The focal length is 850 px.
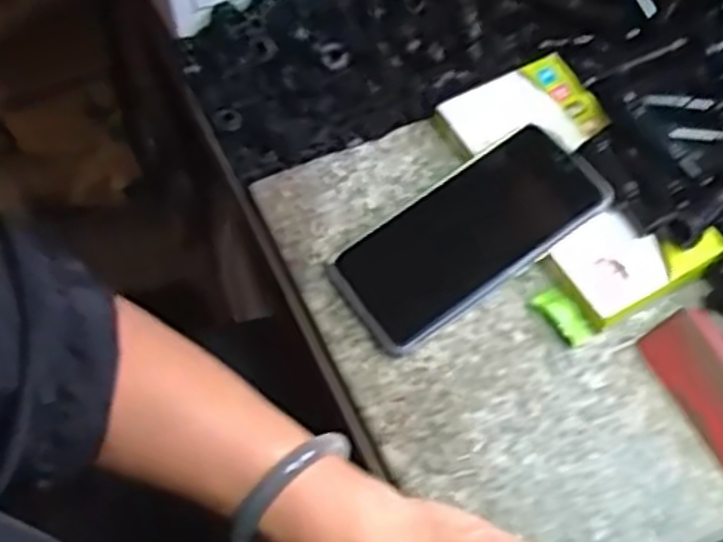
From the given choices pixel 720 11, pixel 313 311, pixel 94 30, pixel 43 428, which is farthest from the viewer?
pixel 94 30

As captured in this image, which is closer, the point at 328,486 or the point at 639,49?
the point at 328,486

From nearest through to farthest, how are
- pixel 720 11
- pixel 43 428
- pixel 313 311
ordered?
pixel 43 428, pixel 313 311, pixel 720 11

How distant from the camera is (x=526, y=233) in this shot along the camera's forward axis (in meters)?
0.49

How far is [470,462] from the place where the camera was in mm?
447

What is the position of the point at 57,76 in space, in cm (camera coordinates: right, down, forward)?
(-41.8, -26.8, 119.3)

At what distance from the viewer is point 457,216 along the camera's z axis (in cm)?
50.2

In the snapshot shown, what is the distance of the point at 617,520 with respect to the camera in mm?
431

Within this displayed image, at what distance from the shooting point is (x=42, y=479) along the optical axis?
41.3 cm

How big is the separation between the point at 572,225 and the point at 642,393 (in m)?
0.10

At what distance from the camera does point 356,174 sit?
54.4 cm

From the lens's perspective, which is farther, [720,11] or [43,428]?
[720,11]

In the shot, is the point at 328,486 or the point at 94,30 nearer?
the point at 328,486

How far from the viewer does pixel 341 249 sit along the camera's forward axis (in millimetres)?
510

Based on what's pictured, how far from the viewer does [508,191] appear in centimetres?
50.2

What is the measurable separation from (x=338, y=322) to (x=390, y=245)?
55mm

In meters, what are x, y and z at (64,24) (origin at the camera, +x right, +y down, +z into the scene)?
(-0.381, -0.318, 1.114)

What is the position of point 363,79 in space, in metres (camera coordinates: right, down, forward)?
(0.002, -0.134, 0.594)

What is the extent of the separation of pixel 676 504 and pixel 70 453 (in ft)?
1.00

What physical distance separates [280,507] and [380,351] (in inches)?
4.51

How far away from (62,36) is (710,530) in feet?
3.29

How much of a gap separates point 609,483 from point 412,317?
0.14m

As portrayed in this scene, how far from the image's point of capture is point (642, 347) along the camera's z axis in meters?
0.48
